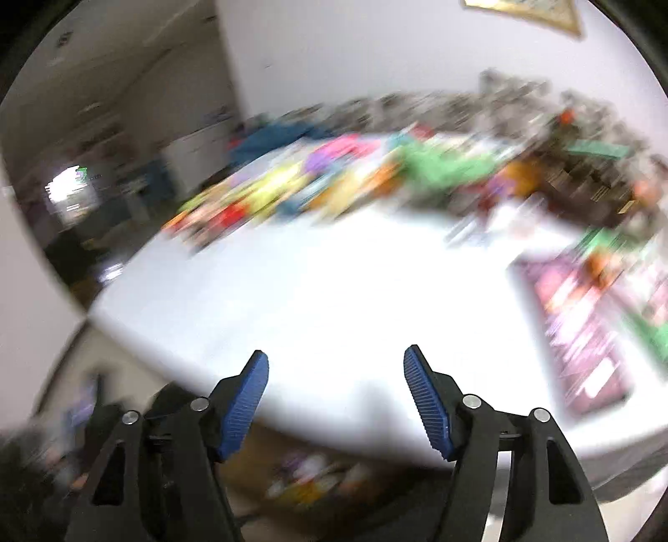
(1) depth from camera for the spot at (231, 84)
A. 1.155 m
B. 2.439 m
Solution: B
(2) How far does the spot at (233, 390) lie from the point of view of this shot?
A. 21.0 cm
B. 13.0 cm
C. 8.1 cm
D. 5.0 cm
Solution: C
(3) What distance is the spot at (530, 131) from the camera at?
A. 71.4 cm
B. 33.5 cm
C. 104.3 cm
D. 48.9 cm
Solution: C
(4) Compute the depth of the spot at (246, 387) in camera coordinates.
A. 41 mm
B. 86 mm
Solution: B
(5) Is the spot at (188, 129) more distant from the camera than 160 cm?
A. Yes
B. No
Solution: A
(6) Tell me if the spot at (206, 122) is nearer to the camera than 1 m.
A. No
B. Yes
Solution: A
